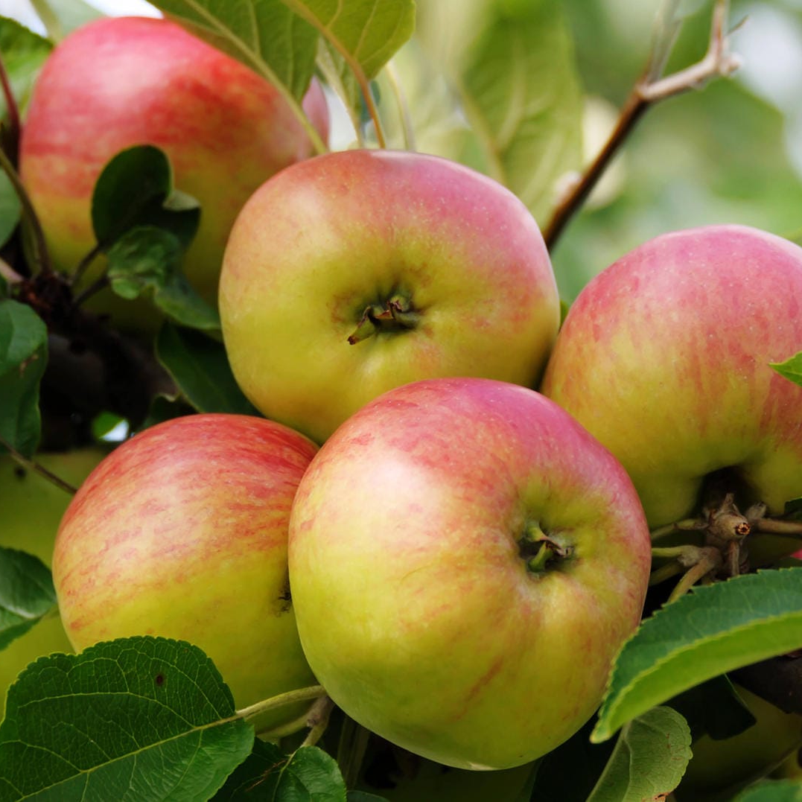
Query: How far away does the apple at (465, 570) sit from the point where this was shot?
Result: 266 millimetres
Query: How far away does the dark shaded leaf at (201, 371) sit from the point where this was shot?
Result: 355 millimetres
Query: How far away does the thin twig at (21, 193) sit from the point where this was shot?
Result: 370 millimetres
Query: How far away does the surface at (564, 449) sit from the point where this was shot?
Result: 284 millimetres
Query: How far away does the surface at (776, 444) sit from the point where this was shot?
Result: 304 millimetres
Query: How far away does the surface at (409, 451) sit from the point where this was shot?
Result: 276 millimetres
